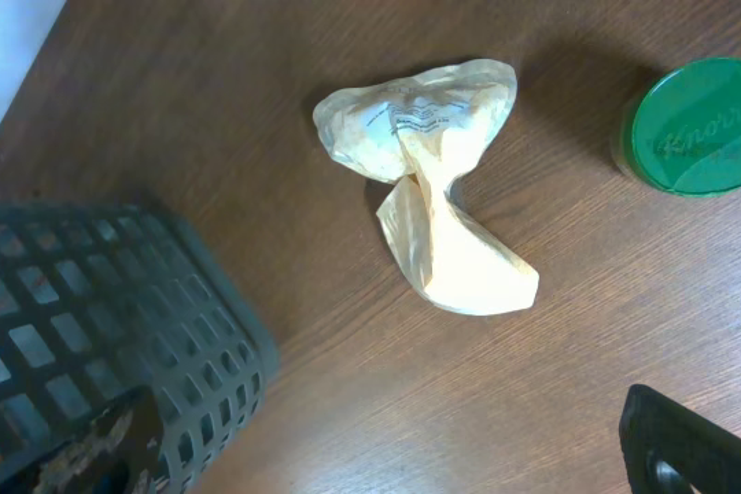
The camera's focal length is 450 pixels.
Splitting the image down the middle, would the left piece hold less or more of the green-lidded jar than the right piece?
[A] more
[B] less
B
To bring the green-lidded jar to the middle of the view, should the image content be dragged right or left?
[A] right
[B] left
B
